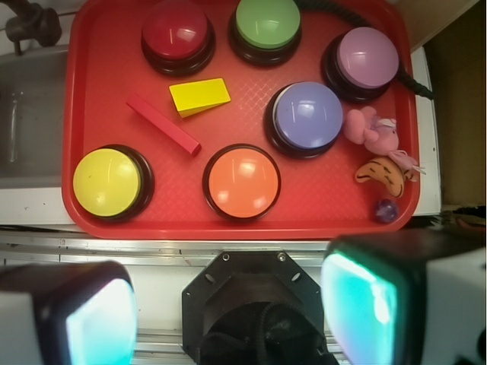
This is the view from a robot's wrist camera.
[request] what length is the small yellow block
[reply] 61 millimetres
[request] Do you know how wide the small yellow block is?
[reply] 32 millimetres
[request] Not the length, the width: how wide is the yellow button located at column 107, row 178?
[reply] 70 millimetres
